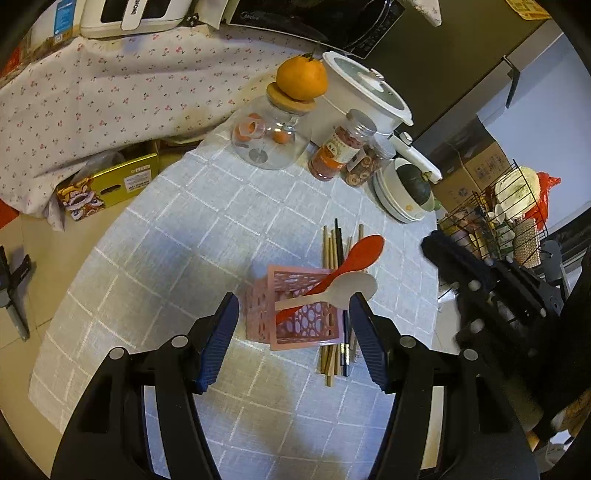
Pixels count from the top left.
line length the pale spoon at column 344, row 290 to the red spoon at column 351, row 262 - 2.8cm
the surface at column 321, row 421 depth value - 24.9cm
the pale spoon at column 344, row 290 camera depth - 21.2cm
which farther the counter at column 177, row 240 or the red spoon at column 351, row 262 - the counter
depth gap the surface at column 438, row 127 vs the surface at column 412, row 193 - 15.8cm
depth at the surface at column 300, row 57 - 25.2cm
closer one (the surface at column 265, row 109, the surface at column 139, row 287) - the surface at column 139, row 287
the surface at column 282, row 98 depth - 29.2cm
